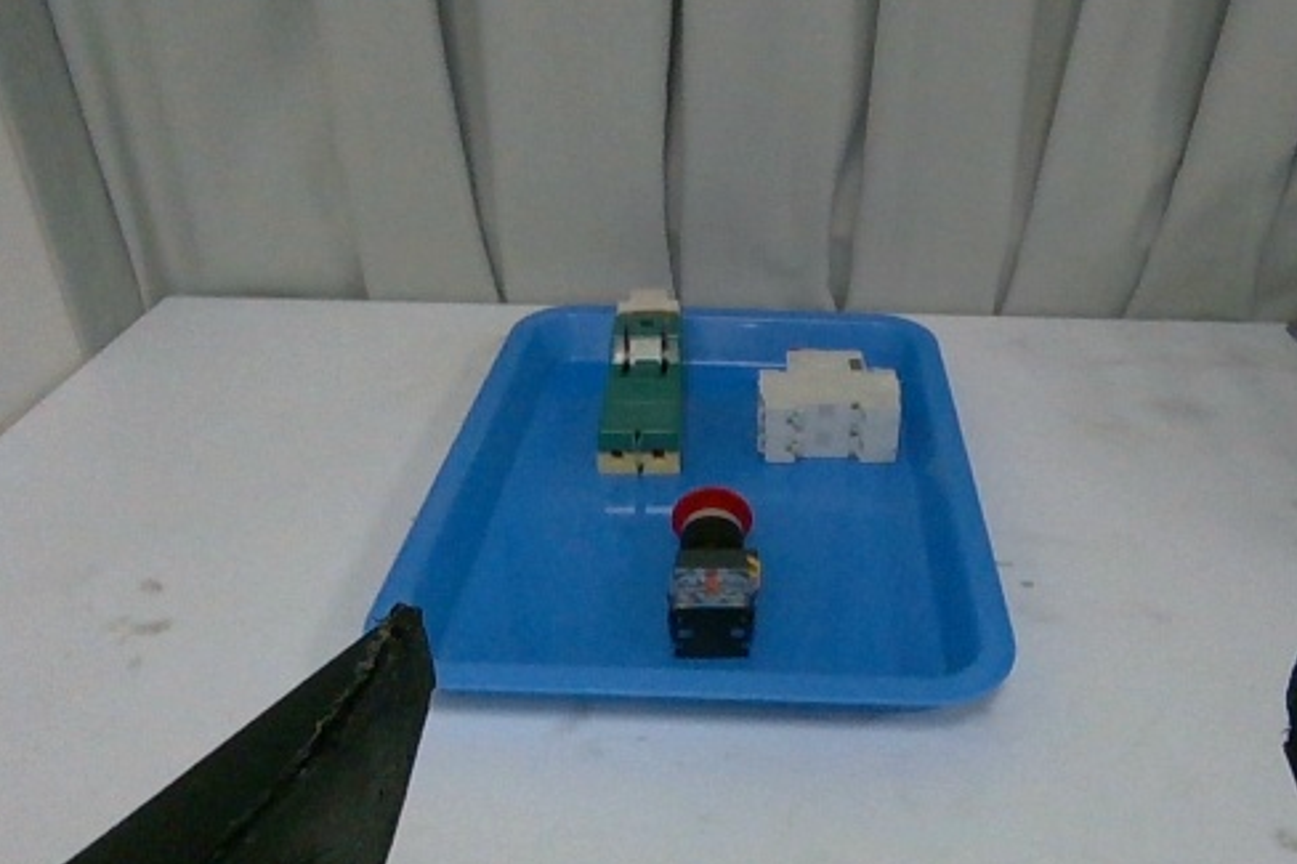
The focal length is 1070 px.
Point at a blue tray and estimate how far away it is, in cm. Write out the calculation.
Pixel: (538, 556)
Endpoints: (428, 496), (980, 515)
Apparent span = √((980 − 428)² + (515 − 496)²) = 552 px
Actual span ≈ 26.4 cm
Depth = focal length × actual span ÷ apparent span = 1070 × 26.4 ÷ 552 = 51.2 cm
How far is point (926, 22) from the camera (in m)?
0.616
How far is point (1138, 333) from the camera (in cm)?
73.4
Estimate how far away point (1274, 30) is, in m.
0.615
